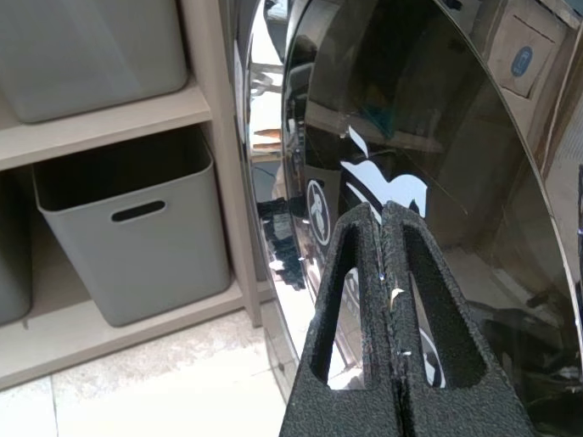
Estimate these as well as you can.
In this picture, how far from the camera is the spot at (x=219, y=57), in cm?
65.9

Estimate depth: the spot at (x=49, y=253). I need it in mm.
1115

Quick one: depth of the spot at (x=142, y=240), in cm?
87.2

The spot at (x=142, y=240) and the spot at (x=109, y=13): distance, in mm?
339

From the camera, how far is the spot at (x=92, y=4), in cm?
67.4

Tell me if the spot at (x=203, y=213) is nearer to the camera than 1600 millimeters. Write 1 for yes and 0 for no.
1

